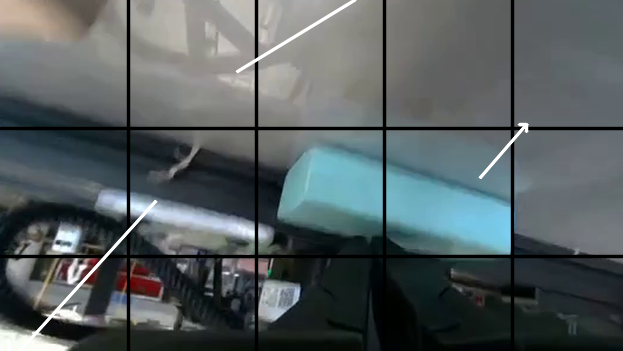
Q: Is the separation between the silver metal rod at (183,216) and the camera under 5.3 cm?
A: No.
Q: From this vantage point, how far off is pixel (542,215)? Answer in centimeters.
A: About 11.0 cm.
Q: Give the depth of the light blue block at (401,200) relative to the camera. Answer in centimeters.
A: About 9.4 cm.
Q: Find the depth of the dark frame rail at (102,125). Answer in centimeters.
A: About 10.8 cm.
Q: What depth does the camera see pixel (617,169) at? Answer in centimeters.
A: About 7.5 cm.
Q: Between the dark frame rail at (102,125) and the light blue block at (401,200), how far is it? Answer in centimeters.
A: About 8.4 cm.
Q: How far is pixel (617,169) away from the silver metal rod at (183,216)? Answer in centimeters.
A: About 10.7 cm.
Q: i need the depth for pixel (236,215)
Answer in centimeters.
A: About 11.5 cm.
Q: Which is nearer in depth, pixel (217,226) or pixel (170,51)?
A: Pixel (170,51).
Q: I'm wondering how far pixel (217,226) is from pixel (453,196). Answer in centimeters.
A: About 6.7 cm.
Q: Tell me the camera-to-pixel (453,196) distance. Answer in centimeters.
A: About 9.8 cm.
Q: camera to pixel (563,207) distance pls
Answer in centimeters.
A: About 10.0 cm.
